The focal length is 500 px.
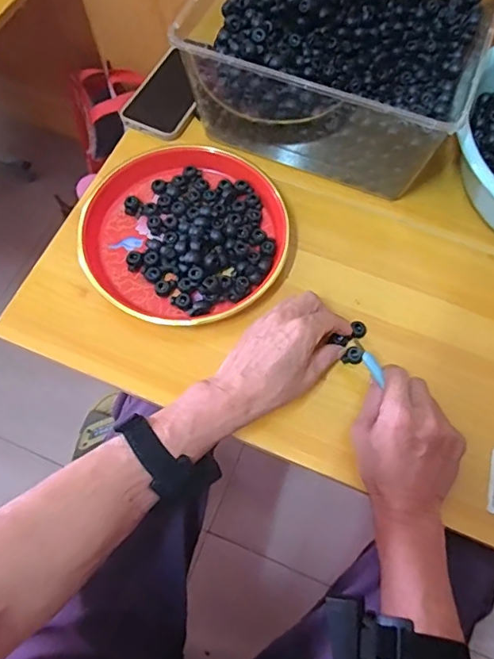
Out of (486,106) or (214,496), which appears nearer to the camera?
(486,106)

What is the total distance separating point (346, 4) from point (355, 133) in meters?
0.193

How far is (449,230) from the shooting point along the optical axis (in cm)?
56.2

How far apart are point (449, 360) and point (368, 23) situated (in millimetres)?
404

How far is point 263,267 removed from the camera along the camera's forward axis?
523 millimetres

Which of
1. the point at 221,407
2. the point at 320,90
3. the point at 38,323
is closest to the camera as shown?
the point at 221,407

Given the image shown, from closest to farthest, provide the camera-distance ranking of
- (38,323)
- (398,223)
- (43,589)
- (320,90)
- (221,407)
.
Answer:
1. (43,589)
2. (221,407)
3. (320,90)
4. (38,323)
5. (398,223)

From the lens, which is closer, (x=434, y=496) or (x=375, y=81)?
(x=434, y=496)

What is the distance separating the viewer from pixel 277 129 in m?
0.536

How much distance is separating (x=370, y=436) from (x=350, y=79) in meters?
0.407

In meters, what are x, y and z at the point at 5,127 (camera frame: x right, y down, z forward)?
(-0.469, -0.393, 0.969)

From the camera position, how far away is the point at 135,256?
533 millimetres

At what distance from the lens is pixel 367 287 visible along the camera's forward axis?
0.551m

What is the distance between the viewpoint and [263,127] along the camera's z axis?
541 millimetres

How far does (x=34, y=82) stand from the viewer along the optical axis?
3.126 feet

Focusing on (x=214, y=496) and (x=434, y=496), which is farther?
(x=214, y=496)

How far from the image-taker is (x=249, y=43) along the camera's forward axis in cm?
51.8

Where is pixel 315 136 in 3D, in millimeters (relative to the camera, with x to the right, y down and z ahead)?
(73, -206, 530)

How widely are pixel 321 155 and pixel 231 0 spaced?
7.57 inches

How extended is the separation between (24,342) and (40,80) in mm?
687

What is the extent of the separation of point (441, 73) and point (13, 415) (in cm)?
93.7

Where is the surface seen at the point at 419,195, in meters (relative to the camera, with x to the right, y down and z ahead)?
(0.198, -0.154, 0.569)

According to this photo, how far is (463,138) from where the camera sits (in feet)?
1.586
